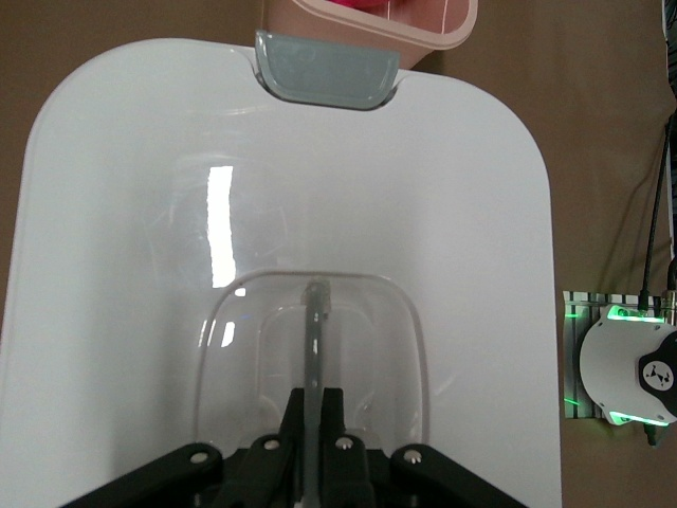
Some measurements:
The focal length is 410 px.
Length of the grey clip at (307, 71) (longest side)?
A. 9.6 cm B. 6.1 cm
B.
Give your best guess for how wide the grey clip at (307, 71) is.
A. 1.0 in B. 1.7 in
A.
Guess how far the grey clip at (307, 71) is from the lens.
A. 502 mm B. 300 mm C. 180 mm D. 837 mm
C.
